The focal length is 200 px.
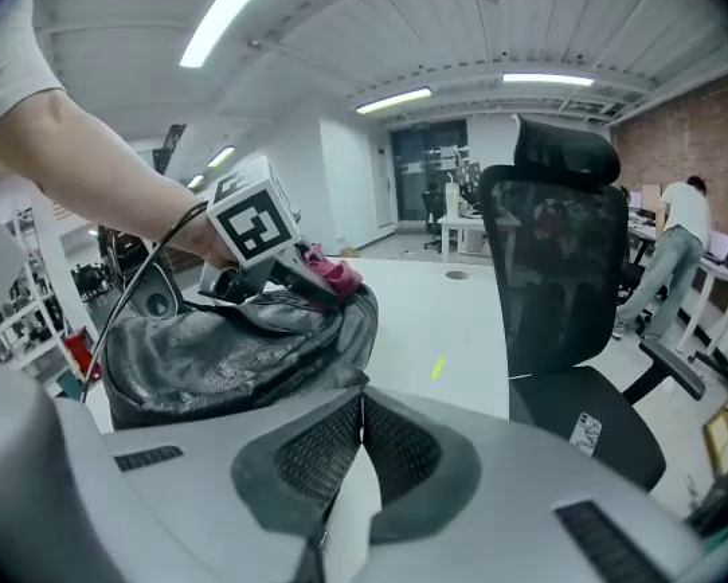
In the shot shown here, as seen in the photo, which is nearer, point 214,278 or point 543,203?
point 214,278

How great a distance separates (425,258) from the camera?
3.06 metres

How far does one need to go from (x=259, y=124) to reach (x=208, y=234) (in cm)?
455.9

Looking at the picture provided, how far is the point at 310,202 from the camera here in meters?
3.22

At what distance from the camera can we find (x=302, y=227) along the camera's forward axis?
11.517 feet

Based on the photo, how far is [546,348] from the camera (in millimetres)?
450

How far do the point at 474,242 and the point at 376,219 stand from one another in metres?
2.47

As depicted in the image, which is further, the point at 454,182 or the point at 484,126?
the point at 484,126

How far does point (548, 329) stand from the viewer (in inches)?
16.85

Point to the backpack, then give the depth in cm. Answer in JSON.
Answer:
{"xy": [224, 352], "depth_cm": 14.9}

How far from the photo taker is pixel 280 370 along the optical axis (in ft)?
0.46

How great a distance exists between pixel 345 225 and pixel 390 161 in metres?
2.35

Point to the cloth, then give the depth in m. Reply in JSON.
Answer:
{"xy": [328, 274], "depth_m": 0.274}

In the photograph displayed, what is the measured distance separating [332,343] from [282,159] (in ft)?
13.15

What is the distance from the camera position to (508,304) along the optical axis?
42.6cm

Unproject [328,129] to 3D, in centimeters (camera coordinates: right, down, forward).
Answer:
(-56.8, -258.1, 270.6)

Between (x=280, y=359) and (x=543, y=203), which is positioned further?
(x=543, y=203)

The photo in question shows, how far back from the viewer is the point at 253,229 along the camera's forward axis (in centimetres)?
16.4

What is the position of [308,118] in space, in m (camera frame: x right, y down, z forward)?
(-0.876, -2.713, 2.560)
